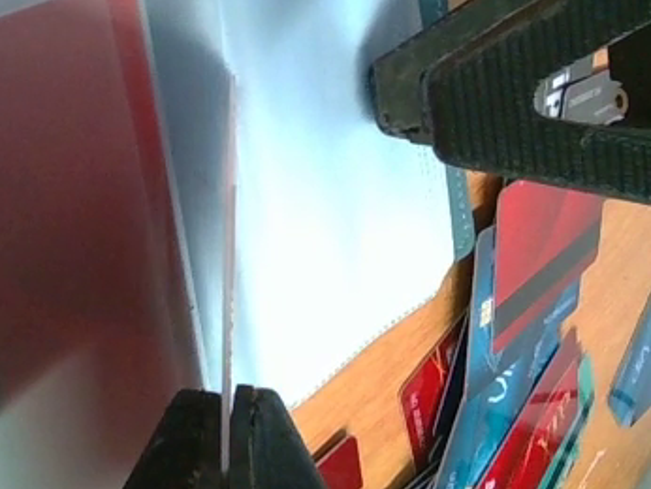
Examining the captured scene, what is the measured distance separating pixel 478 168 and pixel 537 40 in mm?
21

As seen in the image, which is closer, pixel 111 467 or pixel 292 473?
pixel 292 473

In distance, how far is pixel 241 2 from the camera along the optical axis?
117mm

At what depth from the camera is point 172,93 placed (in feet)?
0.37

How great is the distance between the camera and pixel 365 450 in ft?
0.69

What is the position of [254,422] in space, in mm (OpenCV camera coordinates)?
(-8, 20, 84)

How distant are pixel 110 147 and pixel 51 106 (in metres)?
0.01

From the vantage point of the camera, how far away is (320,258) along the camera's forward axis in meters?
0.15

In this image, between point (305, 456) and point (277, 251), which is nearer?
point (305, 456)

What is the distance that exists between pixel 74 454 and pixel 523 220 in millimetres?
156

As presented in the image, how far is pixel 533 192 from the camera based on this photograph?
23.2cm

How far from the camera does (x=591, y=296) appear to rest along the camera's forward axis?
1.061 feet

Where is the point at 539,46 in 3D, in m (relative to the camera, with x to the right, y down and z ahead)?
(0.031, -0.029, 0.111)

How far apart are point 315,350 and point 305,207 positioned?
3.3cm

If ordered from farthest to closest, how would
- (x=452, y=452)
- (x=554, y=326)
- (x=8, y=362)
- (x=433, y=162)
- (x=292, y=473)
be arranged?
(x=554, y=326)
(x=452, y=452)
(x=433, y=162)
(x=8, y=362)
(x=292, y=473)

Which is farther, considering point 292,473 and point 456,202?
point 456,202

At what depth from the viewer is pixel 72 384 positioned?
11.4 cm

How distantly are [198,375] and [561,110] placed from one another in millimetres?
155

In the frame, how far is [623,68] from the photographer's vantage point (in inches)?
6.46

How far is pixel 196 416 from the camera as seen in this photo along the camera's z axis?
85 mm

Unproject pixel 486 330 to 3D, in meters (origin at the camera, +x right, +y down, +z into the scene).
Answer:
(0.047, 0.025, 0.230)

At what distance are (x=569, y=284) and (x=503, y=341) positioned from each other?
5.1cm

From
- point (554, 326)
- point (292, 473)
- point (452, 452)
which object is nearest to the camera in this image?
point (292, 473)
